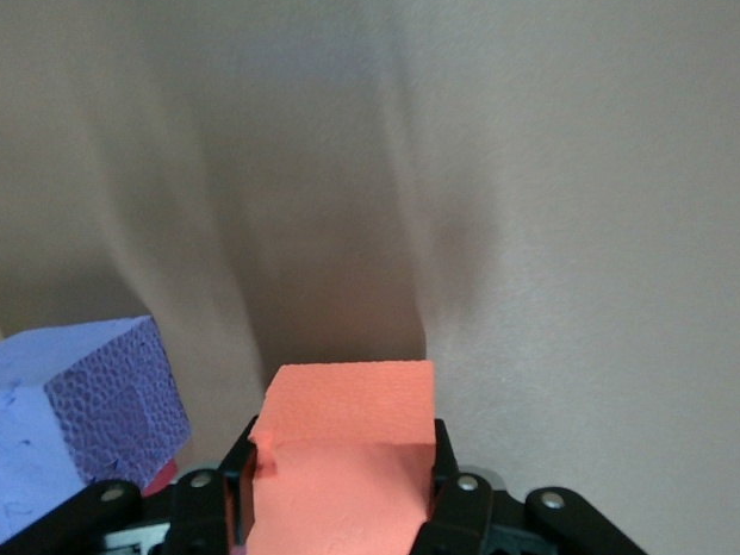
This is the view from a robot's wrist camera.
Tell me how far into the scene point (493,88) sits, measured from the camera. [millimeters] 159 millimeters.
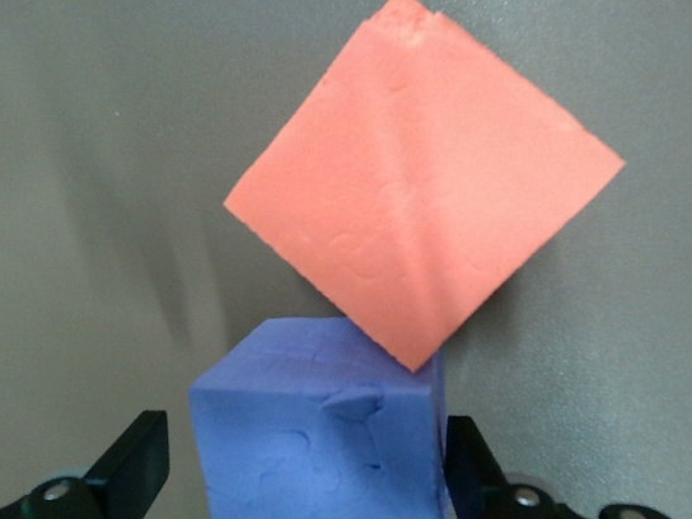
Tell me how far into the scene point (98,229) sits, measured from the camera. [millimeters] 188 millimeters.
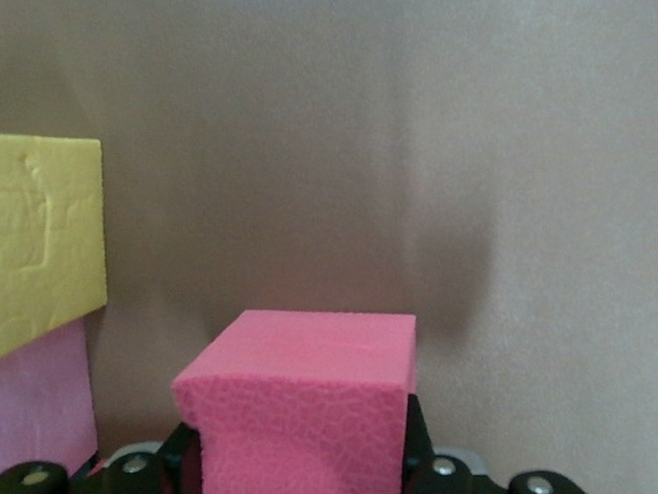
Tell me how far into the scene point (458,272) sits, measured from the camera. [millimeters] 171 millimeters.
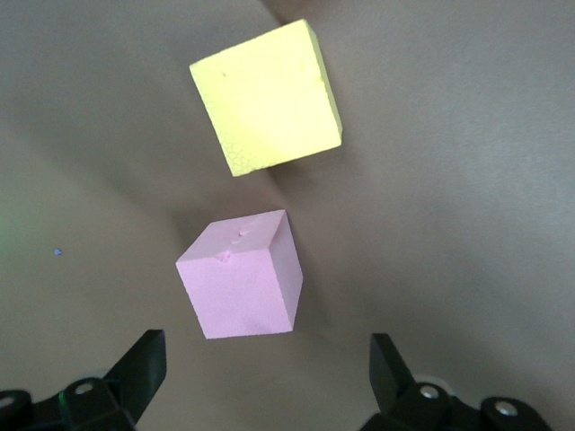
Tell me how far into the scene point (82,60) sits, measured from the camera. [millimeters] 233 millimeters.
